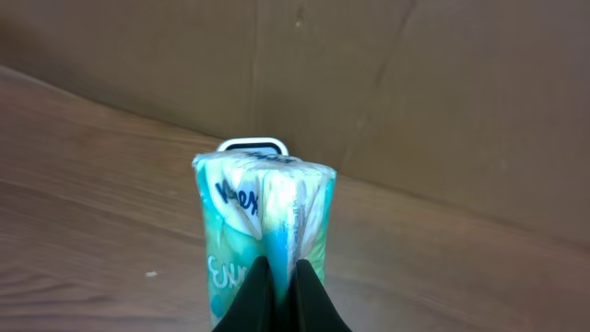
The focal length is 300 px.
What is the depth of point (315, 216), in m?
0.10
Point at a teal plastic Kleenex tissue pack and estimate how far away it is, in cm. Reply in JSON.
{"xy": [267, 192], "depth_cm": 8.8}
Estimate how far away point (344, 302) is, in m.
0.36
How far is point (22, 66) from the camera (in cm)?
49.5
